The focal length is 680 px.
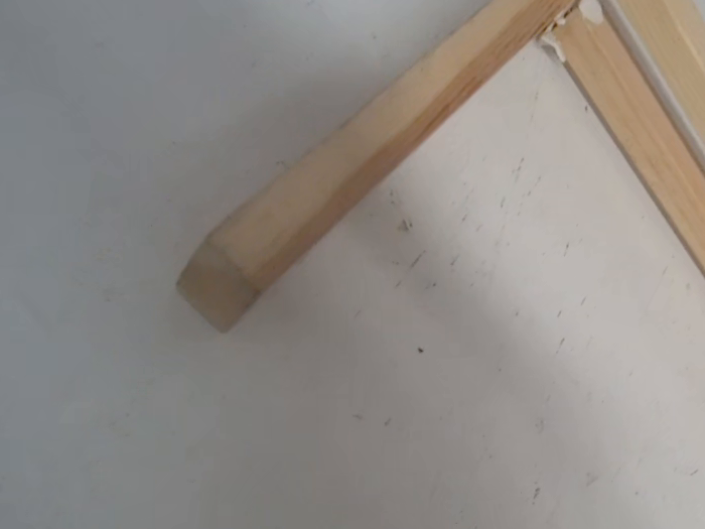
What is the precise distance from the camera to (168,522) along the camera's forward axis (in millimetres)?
136

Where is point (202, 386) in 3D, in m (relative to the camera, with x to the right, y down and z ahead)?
(-0.029, 0.025, 0.148)

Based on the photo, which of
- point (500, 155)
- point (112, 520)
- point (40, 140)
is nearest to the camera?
point (112, 520)

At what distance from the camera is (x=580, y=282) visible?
0.205 metres

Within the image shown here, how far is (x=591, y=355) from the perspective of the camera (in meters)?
0.197

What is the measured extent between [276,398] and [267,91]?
0.070 meters

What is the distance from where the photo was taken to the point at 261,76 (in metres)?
0.180

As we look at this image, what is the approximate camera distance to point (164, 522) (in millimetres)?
135

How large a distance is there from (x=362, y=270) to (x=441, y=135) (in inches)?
1.92

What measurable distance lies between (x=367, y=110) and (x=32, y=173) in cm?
6.4

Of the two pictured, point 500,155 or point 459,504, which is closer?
point 459,504

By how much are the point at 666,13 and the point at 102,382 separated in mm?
161

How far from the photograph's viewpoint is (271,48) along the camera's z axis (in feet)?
0.603

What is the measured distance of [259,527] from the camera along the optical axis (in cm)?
14.1

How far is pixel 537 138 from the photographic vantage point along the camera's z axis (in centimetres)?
21.4

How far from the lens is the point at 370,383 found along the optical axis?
16.3cm

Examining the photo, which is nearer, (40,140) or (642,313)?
(40,140)

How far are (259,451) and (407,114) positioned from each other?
77mm

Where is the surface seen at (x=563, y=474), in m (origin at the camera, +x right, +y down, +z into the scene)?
(0.059, 0.055, 0.179)

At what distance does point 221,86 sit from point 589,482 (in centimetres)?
13.4

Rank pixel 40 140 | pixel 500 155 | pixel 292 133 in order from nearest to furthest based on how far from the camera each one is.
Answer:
pixel 40 140 < pixel 292 133 < pixel 500 155

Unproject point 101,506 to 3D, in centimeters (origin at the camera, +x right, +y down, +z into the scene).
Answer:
(-4.4, 4.2, 13.3)

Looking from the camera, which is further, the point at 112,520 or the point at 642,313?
the point at 642,313
